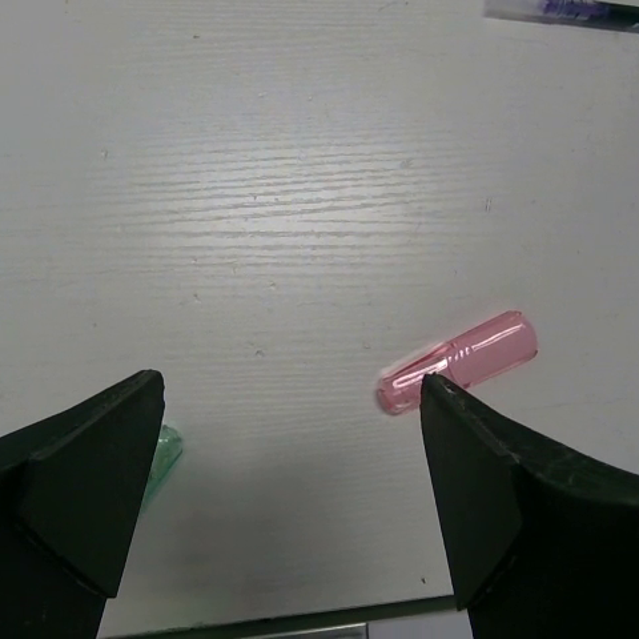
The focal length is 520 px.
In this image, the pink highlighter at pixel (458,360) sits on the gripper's right.
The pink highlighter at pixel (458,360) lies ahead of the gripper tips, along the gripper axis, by 0.071 meters.
